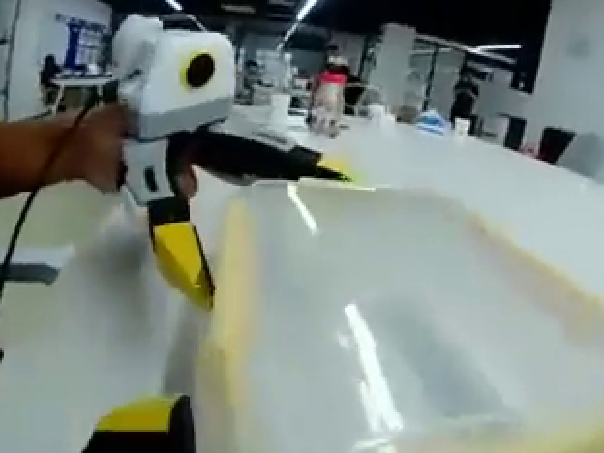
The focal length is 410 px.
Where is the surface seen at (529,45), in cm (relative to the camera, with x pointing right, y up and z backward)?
(216.9, 188.3, -336.3)

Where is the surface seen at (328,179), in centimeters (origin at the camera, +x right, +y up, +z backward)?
(1.7, 3.1, -26.7)

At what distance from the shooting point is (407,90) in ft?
19.74

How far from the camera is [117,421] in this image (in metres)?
0.09

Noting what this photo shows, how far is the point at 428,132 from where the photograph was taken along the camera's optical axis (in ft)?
5.05

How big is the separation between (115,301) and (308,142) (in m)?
0.72

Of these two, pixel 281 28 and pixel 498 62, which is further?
pixel 281 28

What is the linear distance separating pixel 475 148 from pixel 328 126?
573mm

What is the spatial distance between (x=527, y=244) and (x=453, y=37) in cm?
590.0

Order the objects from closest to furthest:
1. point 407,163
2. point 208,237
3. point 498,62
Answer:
point 208,237, point 407,163, point 498,62

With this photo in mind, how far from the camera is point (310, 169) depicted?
0.896ft

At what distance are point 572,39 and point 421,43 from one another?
11.404ft

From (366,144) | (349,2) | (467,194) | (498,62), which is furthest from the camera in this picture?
(349,2)

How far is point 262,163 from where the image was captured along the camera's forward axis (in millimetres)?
278

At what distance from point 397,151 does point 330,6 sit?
235.76 inches

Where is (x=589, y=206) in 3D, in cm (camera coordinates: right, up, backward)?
(57.1, 4.4, -67.3)

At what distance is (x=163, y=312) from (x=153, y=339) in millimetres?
28

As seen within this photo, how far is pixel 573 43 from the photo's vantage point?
2.57 meters

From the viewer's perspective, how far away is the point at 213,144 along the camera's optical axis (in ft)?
0.92

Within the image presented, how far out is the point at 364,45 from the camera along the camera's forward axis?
602.4 cm

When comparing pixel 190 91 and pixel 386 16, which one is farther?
pixel 386 16

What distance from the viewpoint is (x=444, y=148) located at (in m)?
1.15
